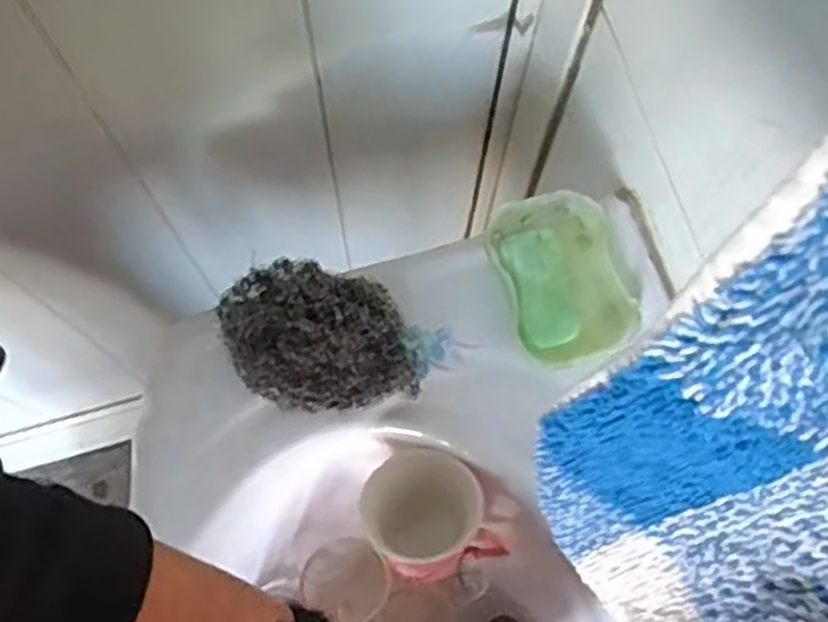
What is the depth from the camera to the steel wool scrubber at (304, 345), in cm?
50.2
